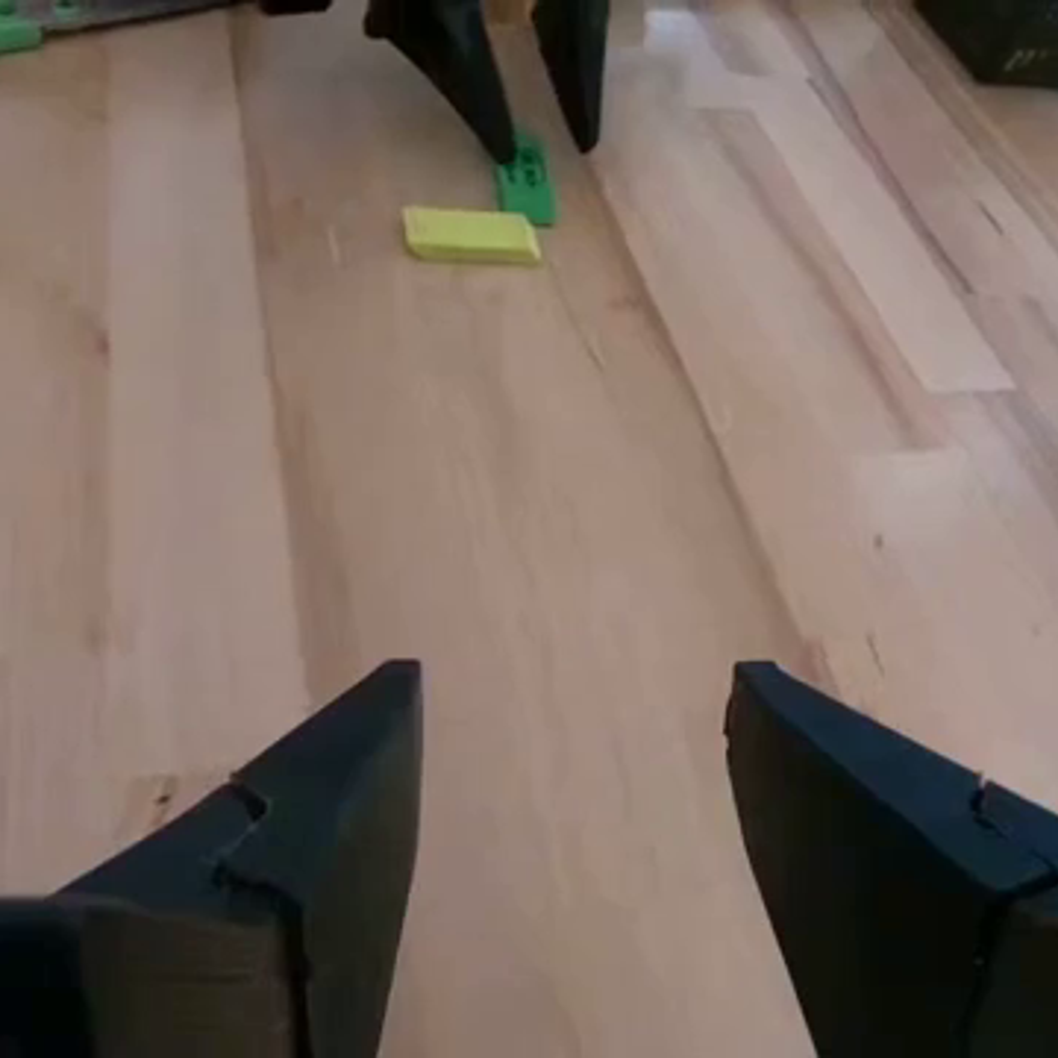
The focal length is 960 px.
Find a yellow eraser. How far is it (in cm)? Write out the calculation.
Position in the image: (480, 236)
Endpoints: (406, 232), (535, 238)
Apparent span = sqrt((535 - 406)^2 + (238 - 232)^2) = 129 px
True span ≈ 4.6 cm
Depth = focal length * true span / apparent span = 960 * 4.6 / 129 = 34.2 cm
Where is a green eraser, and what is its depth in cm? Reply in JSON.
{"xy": [524, 192], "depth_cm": 35.9}
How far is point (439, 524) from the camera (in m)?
0.270
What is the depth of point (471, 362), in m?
0.309
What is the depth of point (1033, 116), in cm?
48.9
